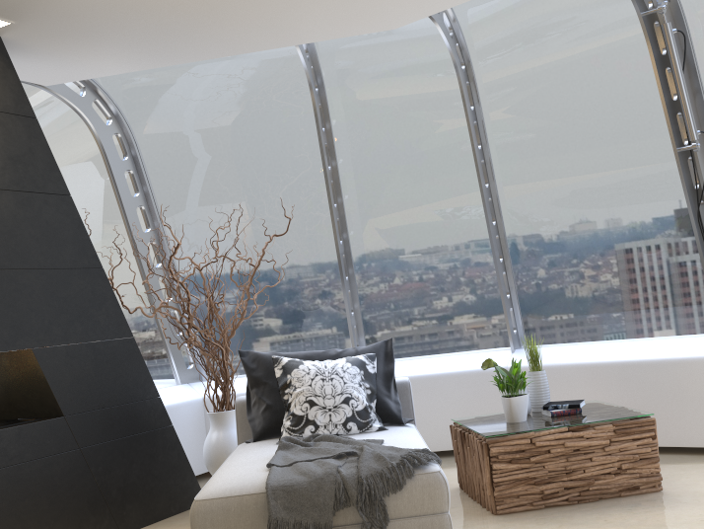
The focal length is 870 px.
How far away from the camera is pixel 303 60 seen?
20.3 feet

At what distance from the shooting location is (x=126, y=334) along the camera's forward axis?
216 inches

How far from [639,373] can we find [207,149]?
144 inches

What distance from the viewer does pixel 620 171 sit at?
6.04m

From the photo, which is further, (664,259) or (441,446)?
(441,446)

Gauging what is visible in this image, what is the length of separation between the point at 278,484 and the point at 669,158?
11.6 feet

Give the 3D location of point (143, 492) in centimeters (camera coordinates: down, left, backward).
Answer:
(140, 128, -544)

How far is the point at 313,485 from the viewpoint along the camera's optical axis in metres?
3.86

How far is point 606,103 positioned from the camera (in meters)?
5.95

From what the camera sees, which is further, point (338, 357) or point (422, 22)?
point (422, 22)

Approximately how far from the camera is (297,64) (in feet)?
21.5

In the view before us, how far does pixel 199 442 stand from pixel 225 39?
3.16m

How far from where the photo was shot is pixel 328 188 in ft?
21.7

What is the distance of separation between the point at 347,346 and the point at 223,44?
9.25 feet

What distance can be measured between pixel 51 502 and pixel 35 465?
239 millimetres

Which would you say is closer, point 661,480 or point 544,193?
point 661,480

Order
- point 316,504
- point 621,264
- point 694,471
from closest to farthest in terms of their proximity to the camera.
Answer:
point 316,504 < point 694,471 < point 621,264

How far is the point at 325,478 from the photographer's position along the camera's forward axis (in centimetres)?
388

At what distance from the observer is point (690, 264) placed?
19.5ft

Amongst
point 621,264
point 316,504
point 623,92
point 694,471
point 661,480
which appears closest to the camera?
point 316,504

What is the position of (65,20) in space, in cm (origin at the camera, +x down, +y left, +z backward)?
(-132, 155, -476)

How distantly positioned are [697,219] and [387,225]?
238cm

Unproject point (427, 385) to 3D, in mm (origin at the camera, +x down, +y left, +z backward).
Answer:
(913, -572, -6620)
